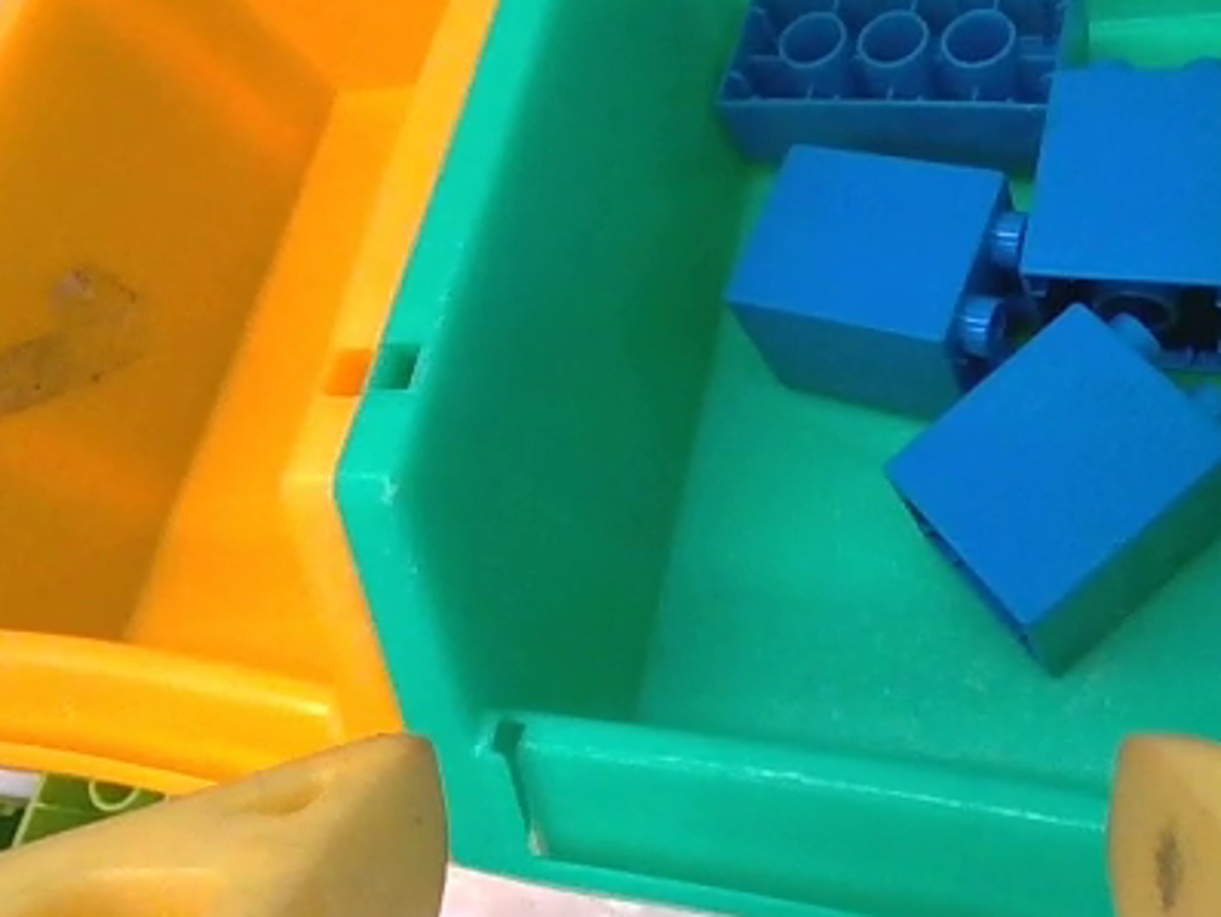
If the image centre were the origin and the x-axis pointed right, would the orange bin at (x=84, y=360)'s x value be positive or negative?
negative
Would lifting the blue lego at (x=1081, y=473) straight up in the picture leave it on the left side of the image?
no
